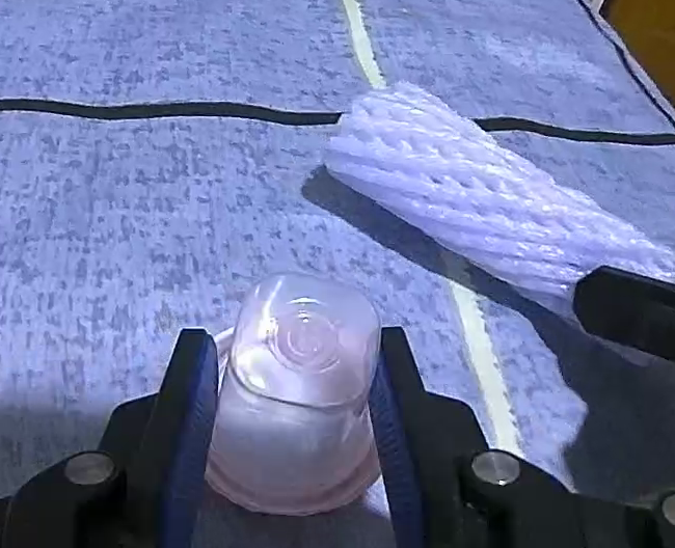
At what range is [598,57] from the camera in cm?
30.3

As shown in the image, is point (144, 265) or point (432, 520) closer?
point (432, 520)

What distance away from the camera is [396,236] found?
198mm

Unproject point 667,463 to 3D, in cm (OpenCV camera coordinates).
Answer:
(9.8, 5.9, 16.7)

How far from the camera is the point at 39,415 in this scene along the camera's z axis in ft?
0.454

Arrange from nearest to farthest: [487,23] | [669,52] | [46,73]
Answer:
[46,73]
[487,23]
[669,52]

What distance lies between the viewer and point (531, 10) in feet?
1.034

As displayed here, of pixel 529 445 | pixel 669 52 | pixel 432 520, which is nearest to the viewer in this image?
pixel 432 520

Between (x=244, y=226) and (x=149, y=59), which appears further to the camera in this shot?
(x=149, y=59)

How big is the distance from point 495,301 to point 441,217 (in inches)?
1.35

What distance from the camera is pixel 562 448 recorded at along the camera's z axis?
0.164 meters

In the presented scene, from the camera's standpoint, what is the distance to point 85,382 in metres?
0.147

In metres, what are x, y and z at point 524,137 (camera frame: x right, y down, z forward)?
(0.075, -0.053, 0.244)

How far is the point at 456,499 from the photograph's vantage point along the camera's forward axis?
80mm

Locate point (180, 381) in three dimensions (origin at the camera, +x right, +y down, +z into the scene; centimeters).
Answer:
(-2.5, 1.8, 10.1)

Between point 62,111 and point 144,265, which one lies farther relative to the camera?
point 62,111

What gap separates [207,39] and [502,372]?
16.7 cm

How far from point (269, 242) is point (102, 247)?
0.158 ft

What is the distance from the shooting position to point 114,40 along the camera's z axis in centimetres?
22.8

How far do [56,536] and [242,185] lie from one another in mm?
144

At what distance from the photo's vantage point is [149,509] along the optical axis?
0.249 feet

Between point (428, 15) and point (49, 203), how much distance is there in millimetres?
198

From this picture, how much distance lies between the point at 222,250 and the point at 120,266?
29 mm
